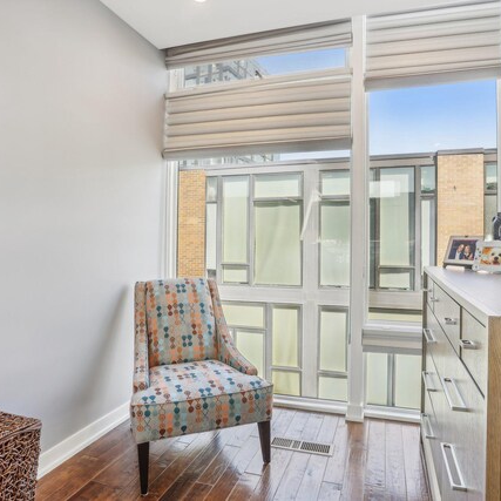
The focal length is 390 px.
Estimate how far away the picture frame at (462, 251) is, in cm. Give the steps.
Endpoints: (443, 266), (482, 237)
Actual span ≈ 25.9 cm
Span in pixels = √((482 − 443)² + (266 − 237)²) = 49 px
Depth = focal length × actual span ÷ span in pixels = 390 × 25.9 ÷ 49 = 206.1 cm
